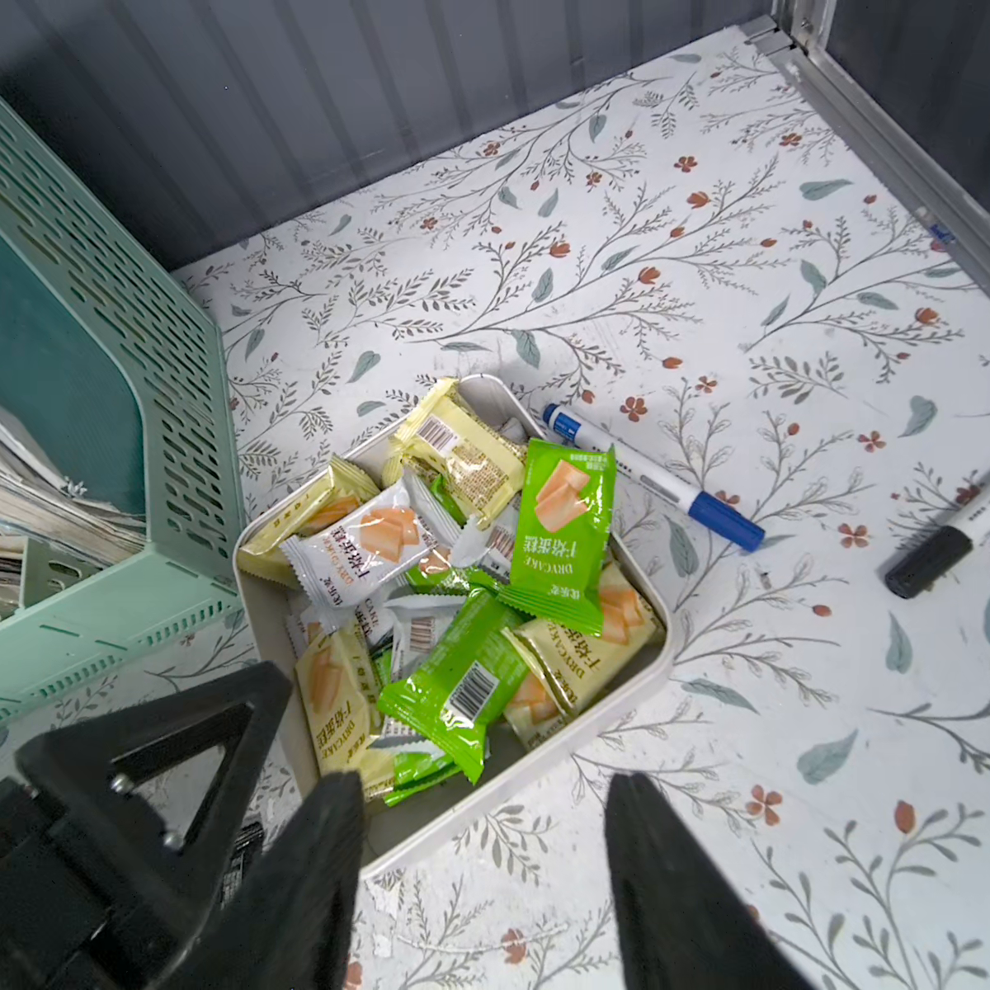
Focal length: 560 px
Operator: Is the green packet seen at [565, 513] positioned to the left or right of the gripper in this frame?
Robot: Right
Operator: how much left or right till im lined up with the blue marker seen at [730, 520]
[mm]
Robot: Right: 126 mm
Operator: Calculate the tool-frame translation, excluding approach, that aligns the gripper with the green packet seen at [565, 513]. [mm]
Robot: Right: 34 mm; down: 43 mm
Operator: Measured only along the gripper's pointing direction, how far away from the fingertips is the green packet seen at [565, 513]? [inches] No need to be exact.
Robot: 7 in
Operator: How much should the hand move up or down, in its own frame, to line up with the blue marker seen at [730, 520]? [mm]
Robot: Down: 60 mm
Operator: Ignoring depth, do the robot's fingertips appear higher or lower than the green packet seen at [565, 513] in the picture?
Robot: Lower
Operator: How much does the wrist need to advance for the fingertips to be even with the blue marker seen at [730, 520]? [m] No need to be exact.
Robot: 0.20 m
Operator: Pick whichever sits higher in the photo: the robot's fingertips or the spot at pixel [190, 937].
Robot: The robot's fingertips
